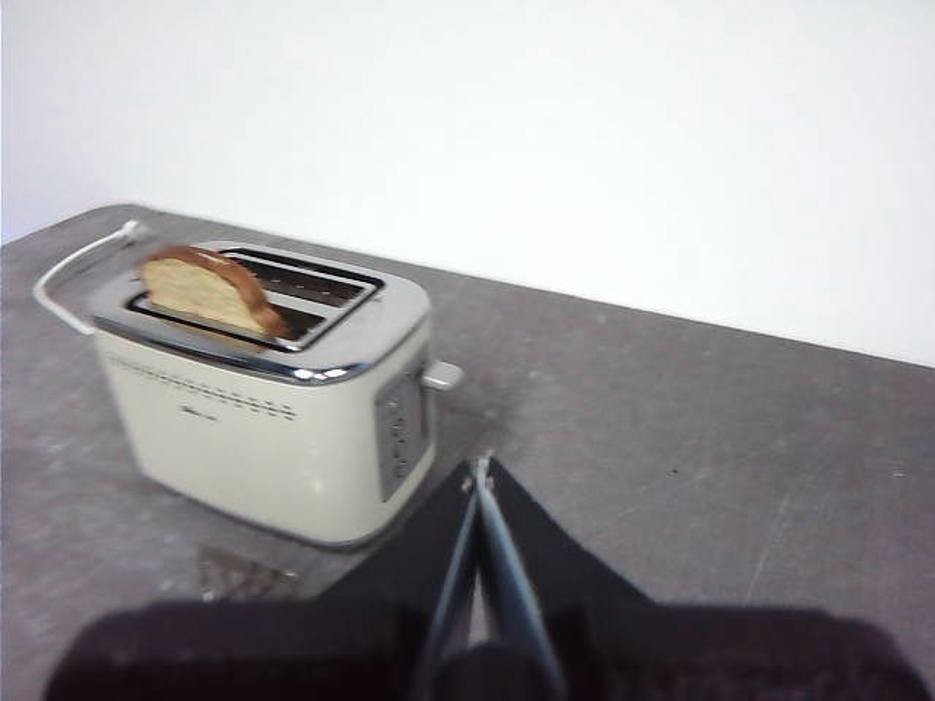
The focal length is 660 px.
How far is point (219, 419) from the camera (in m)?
0.47
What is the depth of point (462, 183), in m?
0.86
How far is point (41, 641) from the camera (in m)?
0.45
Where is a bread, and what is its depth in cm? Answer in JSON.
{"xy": [190, 281], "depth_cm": 45.8}
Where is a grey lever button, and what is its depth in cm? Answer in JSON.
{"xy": [443, 376], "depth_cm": 49.5}
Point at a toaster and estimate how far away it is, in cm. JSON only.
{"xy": [300, 434], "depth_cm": 44.6}
